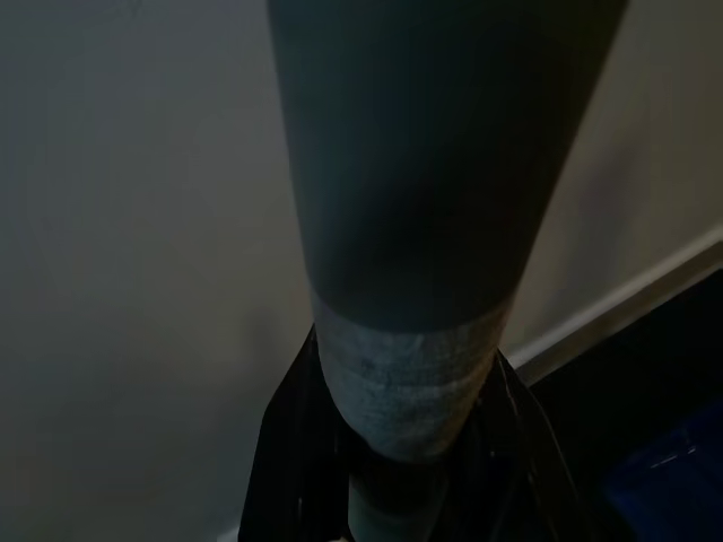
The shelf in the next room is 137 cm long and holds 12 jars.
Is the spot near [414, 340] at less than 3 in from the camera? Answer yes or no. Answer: Yes.
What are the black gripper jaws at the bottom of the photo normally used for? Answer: They are used for grasping and holding objects.
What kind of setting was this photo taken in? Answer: A dim indoor space beside a pale wall
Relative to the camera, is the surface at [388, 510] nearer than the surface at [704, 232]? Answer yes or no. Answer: Yes.
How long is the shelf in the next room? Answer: The shelf in the next room is 137 cm long.
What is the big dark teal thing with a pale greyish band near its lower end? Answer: It is a thick, rounded, pole-like cylinder.
